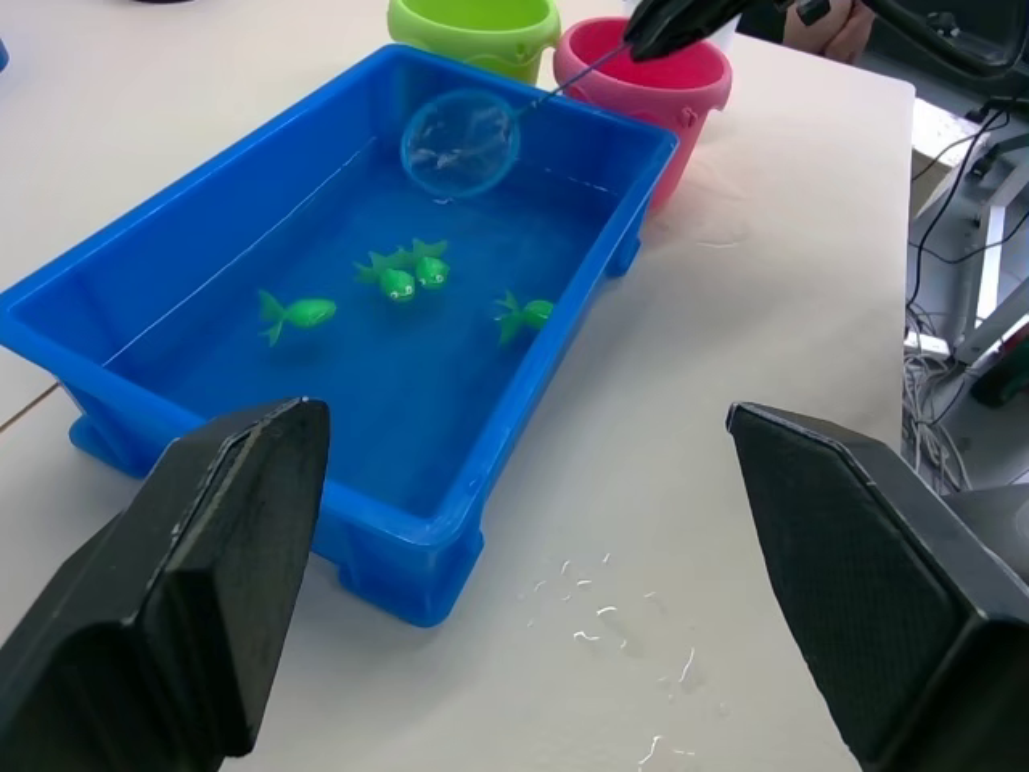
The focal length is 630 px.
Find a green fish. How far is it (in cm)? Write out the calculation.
Position in the image: (312, 312)
Endpoints: (262, 317), (332, 317)
Apparent size = 332 - 262 = 70 px
True size ≈ 3.2 cm
Depth = focal length * true size / apparent size = 630 * 3.2 / 70 = 28.8 cm
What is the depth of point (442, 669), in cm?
22.7
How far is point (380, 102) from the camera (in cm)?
37.4
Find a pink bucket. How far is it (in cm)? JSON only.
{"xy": [669, 92], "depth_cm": 35.9}
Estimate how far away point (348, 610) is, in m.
0.234
